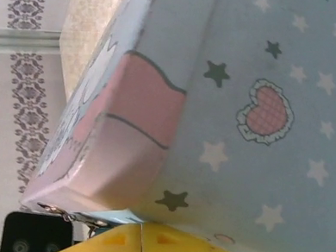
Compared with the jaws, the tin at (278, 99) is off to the right.
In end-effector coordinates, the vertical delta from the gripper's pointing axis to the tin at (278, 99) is 0.037 m up.
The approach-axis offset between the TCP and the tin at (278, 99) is 0.012 m.
